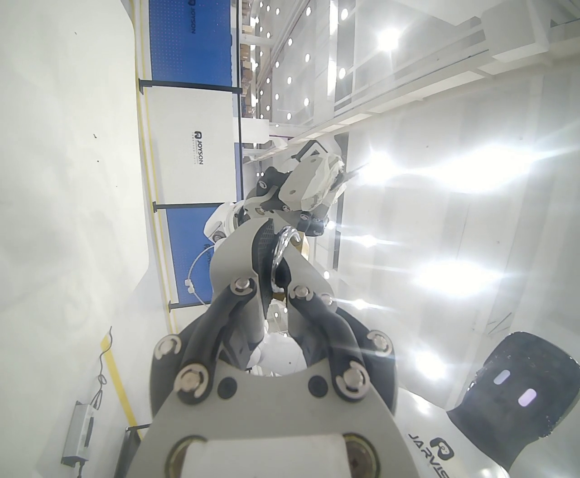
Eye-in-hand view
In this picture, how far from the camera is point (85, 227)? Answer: about 0.30 m
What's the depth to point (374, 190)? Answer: about 5.01 m
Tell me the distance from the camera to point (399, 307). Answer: about 4.61 m
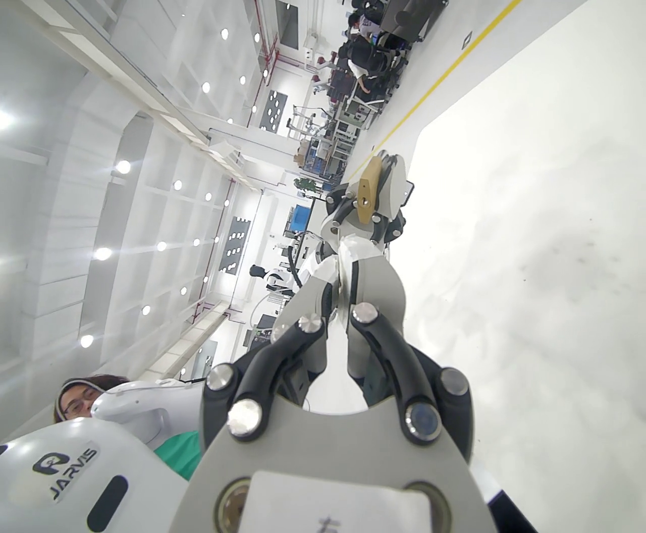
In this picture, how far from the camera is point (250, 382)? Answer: about 0.07 m
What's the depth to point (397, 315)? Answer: about 0.10 m
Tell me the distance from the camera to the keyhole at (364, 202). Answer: about 0.21 m
